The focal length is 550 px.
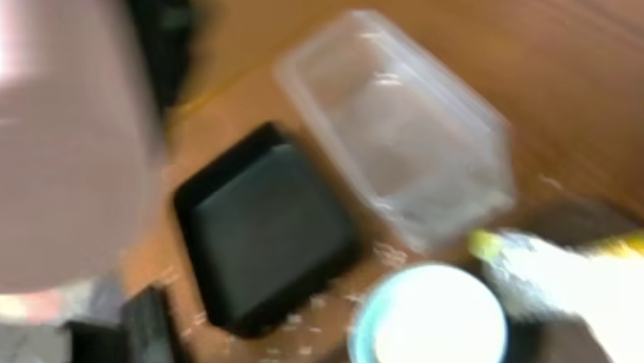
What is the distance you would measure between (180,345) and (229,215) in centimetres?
18.3

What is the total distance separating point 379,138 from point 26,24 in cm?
57.3

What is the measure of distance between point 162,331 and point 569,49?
0.556m

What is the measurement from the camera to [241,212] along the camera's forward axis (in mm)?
706

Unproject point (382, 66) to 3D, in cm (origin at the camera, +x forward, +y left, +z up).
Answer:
(74.9, -7.9, 15.2)

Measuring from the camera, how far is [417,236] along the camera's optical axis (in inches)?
20.04

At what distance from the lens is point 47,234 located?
0.378ft

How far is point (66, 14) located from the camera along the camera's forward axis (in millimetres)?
130

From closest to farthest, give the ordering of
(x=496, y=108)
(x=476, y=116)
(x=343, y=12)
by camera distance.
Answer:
(x=476, y=116) → (x=496, y=108) → (x=343, y=12)

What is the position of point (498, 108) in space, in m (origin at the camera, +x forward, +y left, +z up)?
(0.622, -0.194, 0.079)

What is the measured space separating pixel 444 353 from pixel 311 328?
0.146 metres

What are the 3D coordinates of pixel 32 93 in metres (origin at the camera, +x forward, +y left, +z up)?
(0.104, 0.056, 0.017)

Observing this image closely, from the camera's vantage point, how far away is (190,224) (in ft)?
2.427

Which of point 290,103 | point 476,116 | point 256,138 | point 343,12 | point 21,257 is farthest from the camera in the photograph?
point 343,12

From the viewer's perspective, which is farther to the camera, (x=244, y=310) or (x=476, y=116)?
(x=244, y=310)

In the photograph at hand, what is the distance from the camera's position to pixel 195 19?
21.4 cm

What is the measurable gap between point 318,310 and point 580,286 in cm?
24.5

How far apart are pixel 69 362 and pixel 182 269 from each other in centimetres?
27.2

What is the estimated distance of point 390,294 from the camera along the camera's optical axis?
0.475 m

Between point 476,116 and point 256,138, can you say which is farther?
point 256,138

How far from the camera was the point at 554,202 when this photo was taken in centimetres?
50.8

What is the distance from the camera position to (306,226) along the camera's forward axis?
2.085ft
